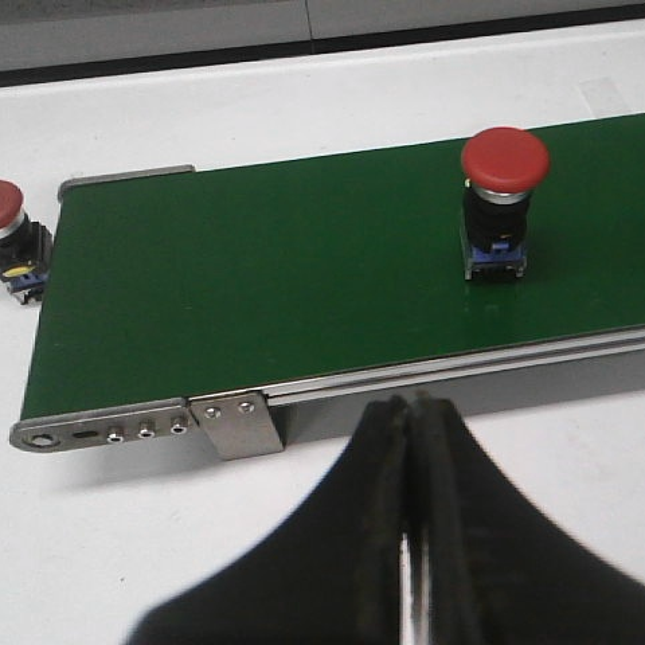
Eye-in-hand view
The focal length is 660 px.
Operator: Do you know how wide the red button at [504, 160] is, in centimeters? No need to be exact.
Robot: 4 cm.
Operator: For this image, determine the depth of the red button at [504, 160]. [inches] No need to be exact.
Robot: 11 in.
